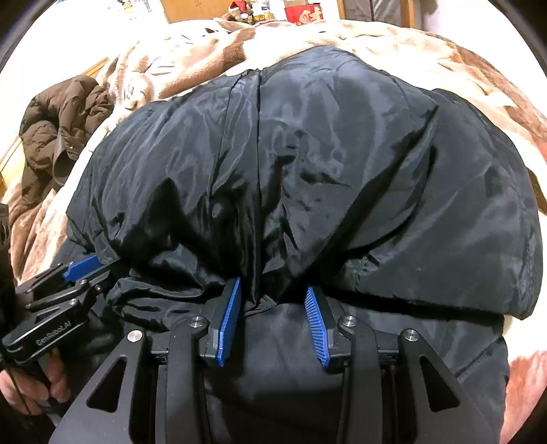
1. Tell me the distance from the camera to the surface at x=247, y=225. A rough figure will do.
Approximately 99 mm.
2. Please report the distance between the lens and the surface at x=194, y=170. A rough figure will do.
It's about 101 mm away.
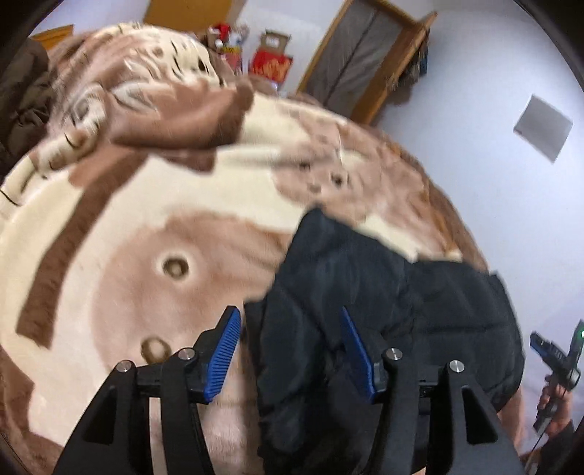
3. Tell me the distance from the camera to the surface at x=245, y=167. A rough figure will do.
Approximately 395 mm.
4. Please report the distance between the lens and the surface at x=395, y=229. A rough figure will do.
It's about 448 mm away.
